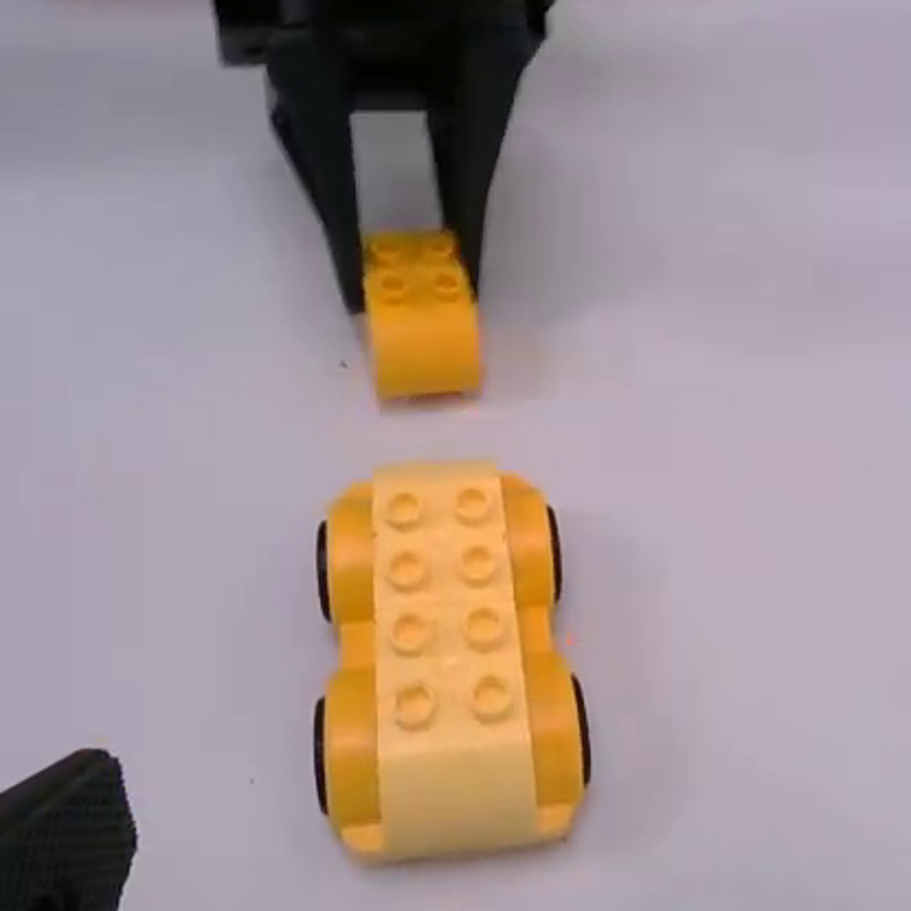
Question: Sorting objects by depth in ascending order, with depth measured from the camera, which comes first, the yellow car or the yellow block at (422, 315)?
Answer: The yellow car

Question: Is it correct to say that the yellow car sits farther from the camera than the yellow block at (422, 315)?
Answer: No

